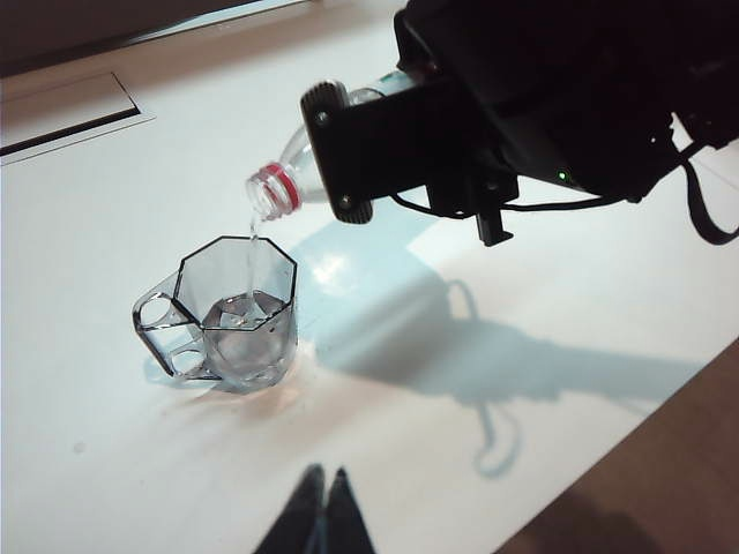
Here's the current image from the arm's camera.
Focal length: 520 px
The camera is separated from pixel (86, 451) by 37.3 cm.
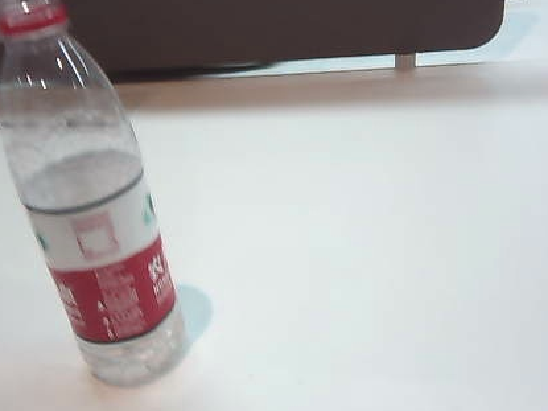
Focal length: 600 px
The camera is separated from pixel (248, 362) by 35.7 cm.
